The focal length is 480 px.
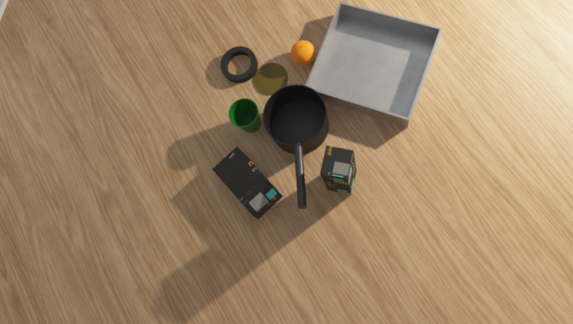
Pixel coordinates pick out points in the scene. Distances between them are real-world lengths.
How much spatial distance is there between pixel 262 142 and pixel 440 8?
63.6cm

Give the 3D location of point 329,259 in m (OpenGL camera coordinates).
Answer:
(0.111, -0.251, -1.242)

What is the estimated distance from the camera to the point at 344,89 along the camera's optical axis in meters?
1.349

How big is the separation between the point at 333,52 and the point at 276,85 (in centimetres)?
18.9

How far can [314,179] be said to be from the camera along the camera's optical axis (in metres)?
1.302

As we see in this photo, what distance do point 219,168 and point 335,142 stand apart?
1.053ft

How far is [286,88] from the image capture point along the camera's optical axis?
1289mm

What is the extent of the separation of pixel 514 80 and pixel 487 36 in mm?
145

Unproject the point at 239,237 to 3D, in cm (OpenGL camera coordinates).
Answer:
(-12.5, -20.4, -129.8)

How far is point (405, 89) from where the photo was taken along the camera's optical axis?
1.317 metres

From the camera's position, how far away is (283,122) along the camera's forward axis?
1355 mm

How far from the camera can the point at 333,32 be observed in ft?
4.529

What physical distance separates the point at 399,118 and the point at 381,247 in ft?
1.103

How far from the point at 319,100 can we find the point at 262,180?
10.42 inches

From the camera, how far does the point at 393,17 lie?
1.317m

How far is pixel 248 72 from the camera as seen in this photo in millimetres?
1392

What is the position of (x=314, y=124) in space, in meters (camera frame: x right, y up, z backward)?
(0.078, 0.104, -1.337)

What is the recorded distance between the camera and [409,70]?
132.9cm
